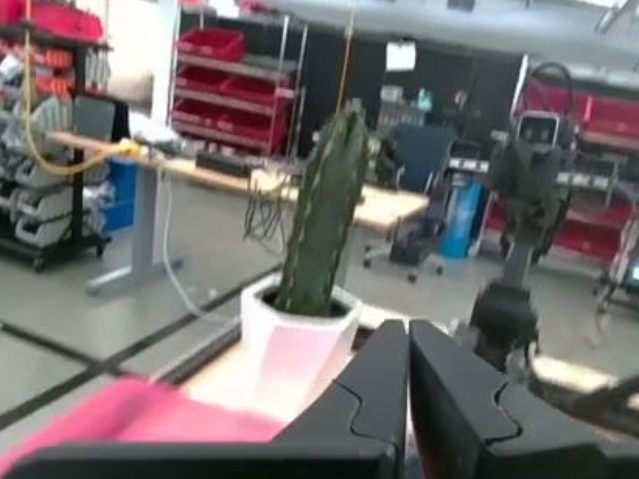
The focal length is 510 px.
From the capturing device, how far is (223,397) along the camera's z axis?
0.625m

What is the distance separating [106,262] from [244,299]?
115.59 inches

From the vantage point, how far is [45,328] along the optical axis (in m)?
2.434

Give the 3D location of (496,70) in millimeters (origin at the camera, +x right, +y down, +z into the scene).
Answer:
(1641, -1557, 4566)

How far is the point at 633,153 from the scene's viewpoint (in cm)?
406.3

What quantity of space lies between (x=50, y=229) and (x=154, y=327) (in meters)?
0.947

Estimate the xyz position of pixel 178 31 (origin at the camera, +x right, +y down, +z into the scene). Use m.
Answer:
(-1.437, -2.129, 5.375)

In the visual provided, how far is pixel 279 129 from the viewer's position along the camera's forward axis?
17.185 feet

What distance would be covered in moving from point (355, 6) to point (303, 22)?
0.536 metres

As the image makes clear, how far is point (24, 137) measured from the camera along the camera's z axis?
2733mm

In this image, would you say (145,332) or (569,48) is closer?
(145,332)

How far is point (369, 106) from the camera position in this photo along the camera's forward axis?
5.133m

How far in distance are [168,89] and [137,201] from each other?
9.276ft

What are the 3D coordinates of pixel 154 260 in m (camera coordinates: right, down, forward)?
(-0.992, 0.131, 3.150)

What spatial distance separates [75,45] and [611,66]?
4.164m

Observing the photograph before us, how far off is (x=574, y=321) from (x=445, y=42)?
2.899 meters

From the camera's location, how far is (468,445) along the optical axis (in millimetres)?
64

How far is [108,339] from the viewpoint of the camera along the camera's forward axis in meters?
2.423

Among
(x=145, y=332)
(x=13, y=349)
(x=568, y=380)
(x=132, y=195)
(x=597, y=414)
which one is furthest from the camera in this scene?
(x=132, y=195)

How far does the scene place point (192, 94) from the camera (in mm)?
5373

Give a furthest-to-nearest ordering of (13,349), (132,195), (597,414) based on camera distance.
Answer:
(132,195) > (13,349) > (597,414)

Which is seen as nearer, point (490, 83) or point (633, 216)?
point (633, 216)

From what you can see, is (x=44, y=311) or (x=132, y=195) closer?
(x=44, y=311)
